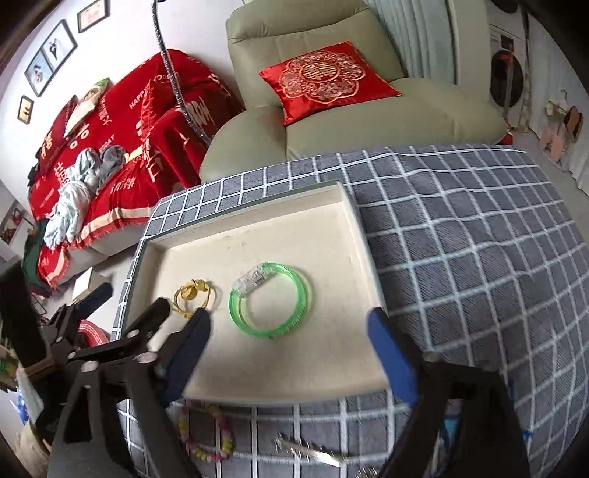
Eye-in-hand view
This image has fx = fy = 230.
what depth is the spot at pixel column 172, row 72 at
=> 0.463m
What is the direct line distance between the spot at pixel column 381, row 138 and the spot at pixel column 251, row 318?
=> 0.496m
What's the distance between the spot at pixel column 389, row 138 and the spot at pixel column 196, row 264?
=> 0.499m
